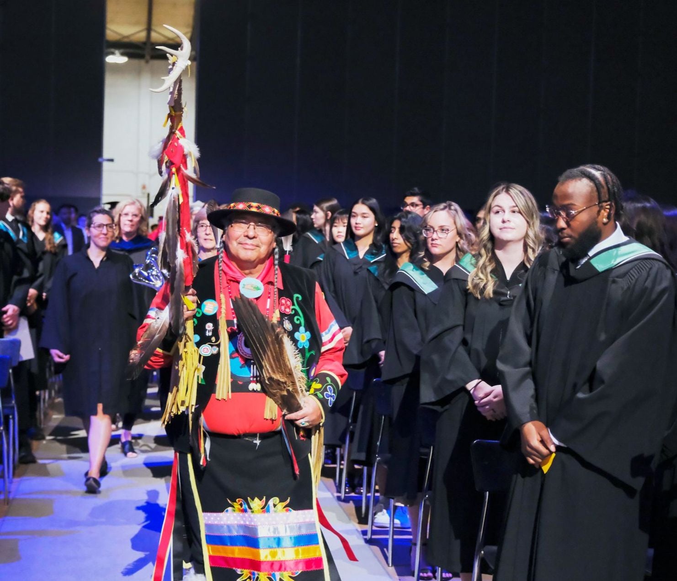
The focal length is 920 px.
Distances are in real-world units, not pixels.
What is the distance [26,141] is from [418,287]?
10442 millimetres

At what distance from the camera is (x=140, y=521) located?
233 inches

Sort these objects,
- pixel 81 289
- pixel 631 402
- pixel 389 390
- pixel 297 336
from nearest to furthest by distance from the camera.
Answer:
1. pixel 631 402
2. pixel 297 336
3. pixel 389 390
4. pixel 81 289

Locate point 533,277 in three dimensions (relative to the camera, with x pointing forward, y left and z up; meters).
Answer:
(3.43, -0.72, 0.05)

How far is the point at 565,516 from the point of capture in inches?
123

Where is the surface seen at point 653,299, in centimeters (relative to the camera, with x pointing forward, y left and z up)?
(309, -105, -3)

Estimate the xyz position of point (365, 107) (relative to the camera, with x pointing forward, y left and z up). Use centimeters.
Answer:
(1436, -42, 284)

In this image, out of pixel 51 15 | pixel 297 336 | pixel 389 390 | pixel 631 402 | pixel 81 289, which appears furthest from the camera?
pixel 51 15

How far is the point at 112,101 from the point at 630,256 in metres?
13.8

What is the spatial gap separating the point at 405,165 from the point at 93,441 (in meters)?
8.77

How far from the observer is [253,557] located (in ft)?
11.8

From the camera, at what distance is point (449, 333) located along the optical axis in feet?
14.0

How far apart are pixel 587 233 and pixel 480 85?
11.8 m

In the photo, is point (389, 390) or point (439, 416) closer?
point (439, 416)

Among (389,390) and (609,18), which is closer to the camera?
(389,390)

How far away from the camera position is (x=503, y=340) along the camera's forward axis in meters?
3.45

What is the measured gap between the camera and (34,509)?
616 cm

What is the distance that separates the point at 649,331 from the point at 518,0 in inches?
489

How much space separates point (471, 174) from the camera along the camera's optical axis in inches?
575

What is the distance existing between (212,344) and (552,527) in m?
1.46

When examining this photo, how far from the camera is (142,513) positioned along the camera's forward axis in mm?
6102

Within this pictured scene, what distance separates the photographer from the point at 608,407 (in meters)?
3.06
